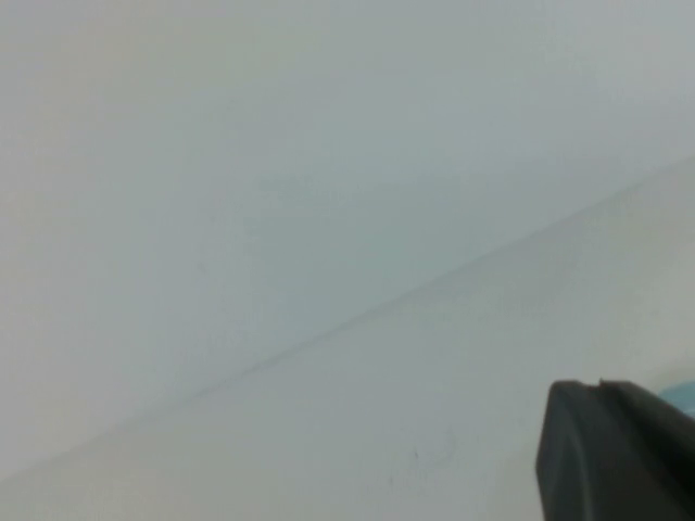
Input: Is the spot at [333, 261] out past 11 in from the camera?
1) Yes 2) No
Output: 1
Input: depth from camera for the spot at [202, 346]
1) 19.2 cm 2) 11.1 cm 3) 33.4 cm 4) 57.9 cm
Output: 4
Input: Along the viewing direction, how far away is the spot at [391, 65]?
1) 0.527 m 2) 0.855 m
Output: 1
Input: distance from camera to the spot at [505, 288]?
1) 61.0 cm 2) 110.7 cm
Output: 1
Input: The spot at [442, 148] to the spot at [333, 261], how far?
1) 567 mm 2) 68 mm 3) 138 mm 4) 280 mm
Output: 3
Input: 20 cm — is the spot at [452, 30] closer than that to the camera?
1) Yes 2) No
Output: 2
